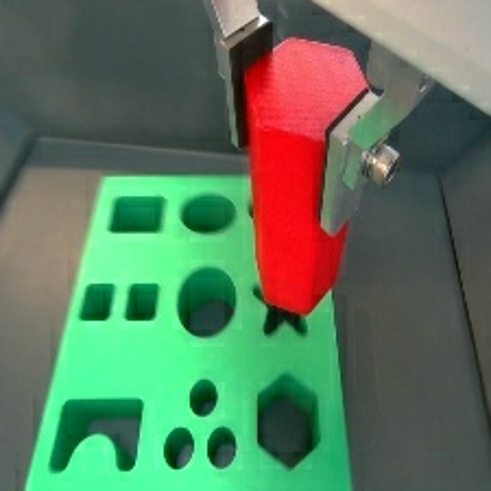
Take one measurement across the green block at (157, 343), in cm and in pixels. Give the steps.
Real size: about 22.4 cm
Endpoints: (61, 345), (334, 340)
Apparent size = sqrt((334 - 61)^2 + (345 - 340)^2) = 273 px
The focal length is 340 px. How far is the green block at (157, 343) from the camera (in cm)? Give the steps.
Distance = focal length * real size / apparent size = 340 * 22.4 / 273 = 27.9 cm
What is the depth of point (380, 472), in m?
0.288
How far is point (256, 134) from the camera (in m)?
0.123
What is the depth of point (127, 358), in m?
0.272
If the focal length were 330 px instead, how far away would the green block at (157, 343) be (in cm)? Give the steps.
Distance = focal length * real size / apparent size = 330 * 22.4 / 273 = 27.1 cm
